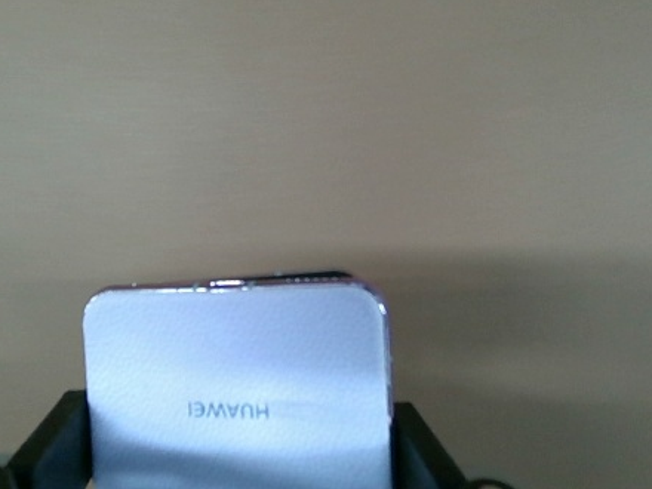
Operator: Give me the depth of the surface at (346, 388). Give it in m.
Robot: Maybe 0.133 metres.
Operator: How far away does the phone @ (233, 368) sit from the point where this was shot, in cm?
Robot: I'd say 13.4 centimetres.
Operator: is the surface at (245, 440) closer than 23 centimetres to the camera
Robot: yep
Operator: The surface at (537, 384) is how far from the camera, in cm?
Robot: Looks like 21.0 centimetres.
